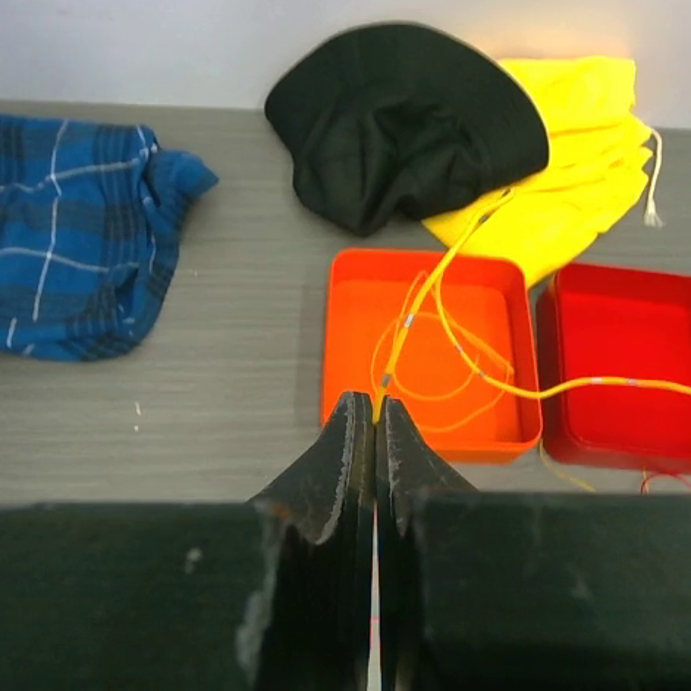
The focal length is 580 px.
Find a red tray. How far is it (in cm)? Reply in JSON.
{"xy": [624, 323], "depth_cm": 59.1}
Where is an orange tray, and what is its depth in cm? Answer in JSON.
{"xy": [370, 279], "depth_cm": 57.7}
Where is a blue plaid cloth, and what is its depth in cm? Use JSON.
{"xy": [50, 217], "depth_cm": 53.7}
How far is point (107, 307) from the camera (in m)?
0.500
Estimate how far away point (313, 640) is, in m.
0.051
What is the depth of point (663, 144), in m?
0.712
